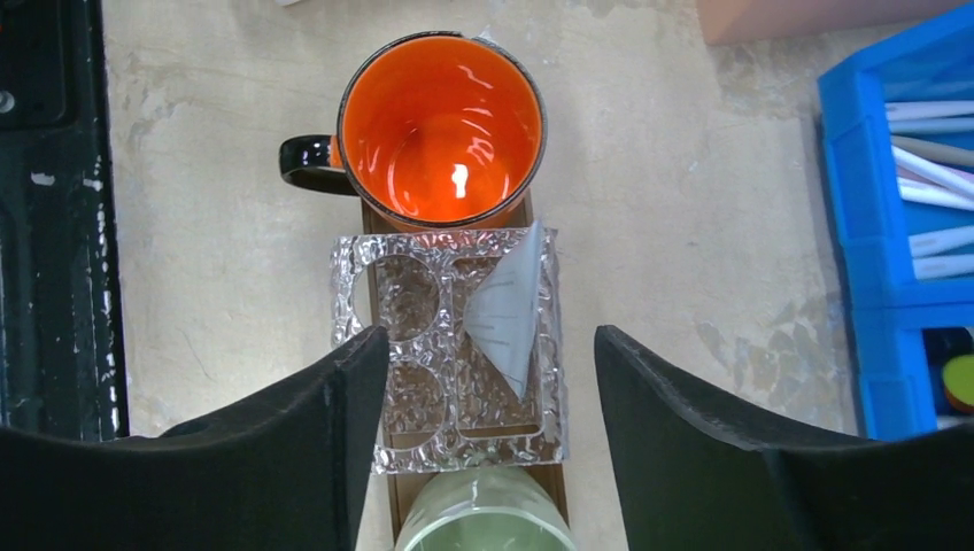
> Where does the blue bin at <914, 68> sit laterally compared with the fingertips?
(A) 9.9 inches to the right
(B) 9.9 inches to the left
(A)
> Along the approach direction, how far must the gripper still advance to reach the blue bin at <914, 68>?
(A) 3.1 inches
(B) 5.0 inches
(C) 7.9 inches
(C)
